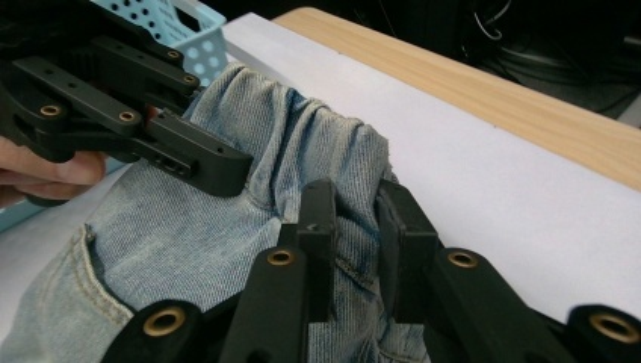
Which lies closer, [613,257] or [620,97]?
[613,257]

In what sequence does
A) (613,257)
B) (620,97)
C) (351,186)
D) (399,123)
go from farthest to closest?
(620,97) → (399,123) → (613,257) → (351,186)

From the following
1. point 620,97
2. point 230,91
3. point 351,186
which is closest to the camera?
point 351,186

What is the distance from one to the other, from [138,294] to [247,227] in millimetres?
41

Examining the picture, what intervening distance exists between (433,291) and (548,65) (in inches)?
67.95

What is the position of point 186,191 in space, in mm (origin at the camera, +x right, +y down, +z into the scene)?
(-52, 4, 128)

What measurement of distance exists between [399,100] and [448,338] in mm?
285

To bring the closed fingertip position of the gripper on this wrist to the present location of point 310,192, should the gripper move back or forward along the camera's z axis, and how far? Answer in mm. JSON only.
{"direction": "back", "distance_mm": 24}

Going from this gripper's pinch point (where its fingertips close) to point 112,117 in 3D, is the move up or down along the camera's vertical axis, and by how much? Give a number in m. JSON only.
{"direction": "up", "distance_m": 0.030}

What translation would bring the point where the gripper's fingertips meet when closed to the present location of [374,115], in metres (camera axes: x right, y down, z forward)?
(0.042, -0.068, 0.196)

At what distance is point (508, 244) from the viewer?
208 millimetres

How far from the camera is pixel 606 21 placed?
3.592 ft

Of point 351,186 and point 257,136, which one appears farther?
point 257,136

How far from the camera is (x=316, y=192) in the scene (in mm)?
88

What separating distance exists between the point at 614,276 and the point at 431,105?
186 mm

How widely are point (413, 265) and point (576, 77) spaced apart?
1.681m

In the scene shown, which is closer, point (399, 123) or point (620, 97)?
point (399, 123)

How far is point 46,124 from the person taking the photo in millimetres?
111

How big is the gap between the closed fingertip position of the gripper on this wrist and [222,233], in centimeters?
4.5

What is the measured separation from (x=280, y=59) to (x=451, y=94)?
7.92 inches

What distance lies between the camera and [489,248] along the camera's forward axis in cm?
20.9

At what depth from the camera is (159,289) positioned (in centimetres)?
10.5

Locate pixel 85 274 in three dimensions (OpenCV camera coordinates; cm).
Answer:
(-8.5, 3.4, 11.9)

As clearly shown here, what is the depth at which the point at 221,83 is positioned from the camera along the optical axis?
0.408 ft

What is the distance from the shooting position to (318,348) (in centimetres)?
8.3

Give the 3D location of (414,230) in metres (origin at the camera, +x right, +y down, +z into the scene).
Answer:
(0.021, 0.011, 0.073)

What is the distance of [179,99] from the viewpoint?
0.161m
